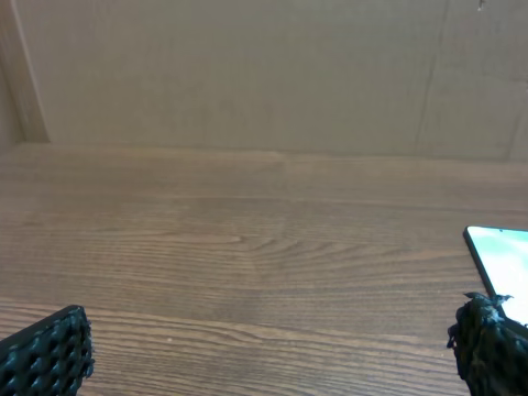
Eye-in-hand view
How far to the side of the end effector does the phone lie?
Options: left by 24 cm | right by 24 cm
right by 24 cm

